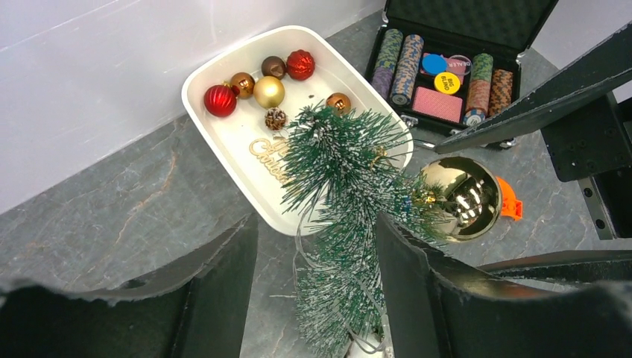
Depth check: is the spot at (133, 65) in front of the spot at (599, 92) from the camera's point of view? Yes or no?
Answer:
No.
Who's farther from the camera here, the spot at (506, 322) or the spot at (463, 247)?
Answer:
The farther one is the spot at (463, 247).
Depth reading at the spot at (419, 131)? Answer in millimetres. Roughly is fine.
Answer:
That's 616 mm.
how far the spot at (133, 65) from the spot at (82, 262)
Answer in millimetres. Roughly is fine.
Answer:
Approximately 317 mm.
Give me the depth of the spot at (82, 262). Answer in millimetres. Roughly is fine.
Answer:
Roughly 502 mm.
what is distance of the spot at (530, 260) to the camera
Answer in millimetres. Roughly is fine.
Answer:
Looks like 175 mm.
